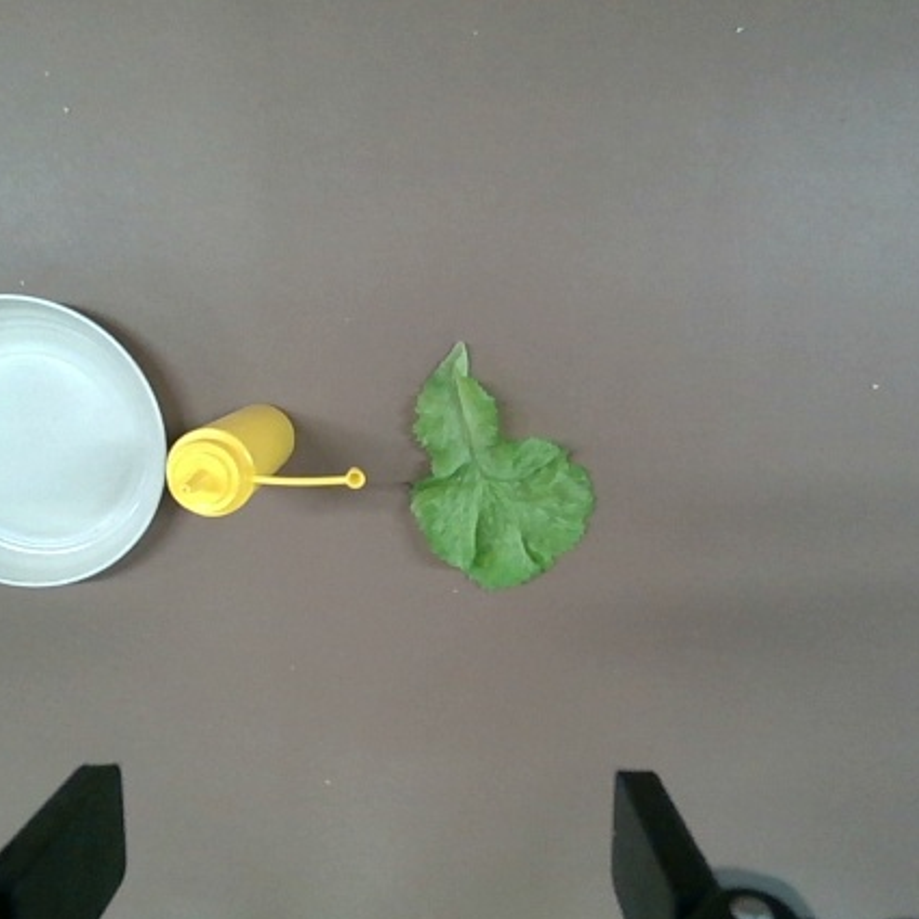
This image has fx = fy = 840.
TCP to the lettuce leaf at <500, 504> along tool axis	42 cm
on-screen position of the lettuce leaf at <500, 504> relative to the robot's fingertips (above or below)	above
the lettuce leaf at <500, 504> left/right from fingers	6 cm to the right
